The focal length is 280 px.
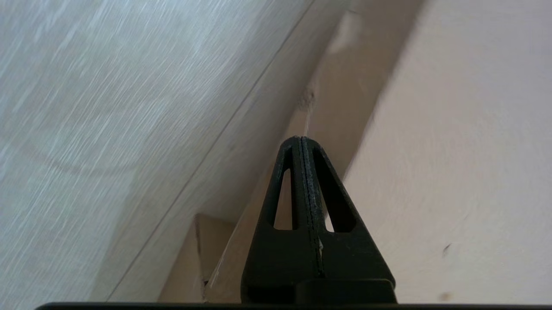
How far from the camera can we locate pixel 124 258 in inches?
9.80

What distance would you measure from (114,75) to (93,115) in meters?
0.034

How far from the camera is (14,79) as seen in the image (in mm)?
186

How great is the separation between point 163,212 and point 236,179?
0.073 meters

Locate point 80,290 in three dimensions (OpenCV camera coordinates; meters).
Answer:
(-0.168, 0.115, 0.239)

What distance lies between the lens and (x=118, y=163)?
227mm

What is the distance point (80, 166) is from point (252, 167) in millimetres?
144

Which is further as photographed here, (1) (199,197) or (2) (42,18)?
(1) (199,197)

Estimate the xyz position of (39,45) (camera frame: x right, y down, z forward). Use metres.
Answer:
(-0.159, -0.076, 0.188)

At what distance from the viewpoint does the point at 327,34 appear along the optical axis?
0.898ft

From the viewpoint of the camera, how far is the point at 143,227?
0.817ft

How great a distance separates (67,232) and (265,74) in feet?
0.702

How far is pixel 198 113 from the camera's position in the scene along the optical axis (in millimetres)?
244

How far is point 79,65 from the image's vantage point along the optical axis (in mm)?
199

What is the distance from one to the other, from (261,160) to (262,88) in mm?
72

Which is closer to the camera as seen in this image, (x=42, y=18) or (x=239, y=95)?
(x=42, y=18)

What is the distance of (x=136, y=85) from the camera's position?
218 mm

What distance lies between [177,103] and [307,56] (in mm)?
132

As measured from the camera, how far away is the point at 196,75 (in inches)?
9.28

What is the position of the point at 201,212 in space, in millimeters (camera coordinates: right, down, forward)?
(-71, 53, 269)
